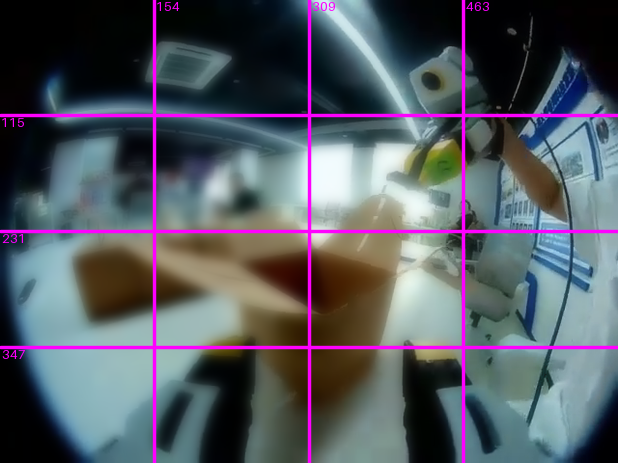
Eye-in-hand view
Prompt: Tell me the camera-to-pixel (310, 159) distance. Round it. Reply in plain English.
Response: 491 centimetres or so.

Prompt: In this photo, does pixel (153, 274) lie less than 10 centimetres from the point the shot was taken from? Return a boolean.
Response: False

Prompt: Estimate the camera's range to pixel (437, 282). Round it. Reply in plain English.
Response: About 38 centimetres from the camera.

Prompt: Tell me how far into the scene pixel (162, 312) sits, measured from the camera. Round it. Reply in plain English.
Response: Its depth is about 18 centimetres.

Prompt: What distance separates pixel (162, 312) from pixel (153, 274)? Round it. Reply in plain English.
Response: My estimate is 5 centimetres.

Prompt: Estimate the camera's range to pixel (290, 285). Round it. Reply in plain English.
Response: 20 centimetres, roughly.

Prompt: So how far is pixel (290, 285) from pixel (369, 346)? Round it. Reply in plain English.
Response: Close to 10 centimetres.

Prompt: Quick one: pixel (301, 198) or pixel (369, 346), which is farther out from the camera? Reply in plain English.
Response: Pixel (301, 198) is further away.

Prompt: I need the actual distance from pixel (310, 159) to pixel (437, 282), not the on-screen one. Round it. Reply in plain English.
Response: approx 514 centimetres

